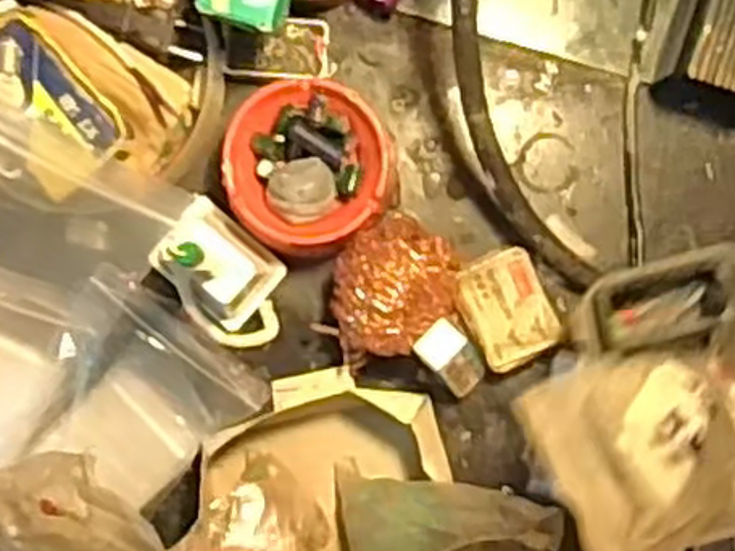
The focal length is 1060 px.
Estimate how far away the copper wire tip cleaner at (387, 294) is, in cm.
52.4
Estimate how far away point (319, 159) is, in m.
0.50
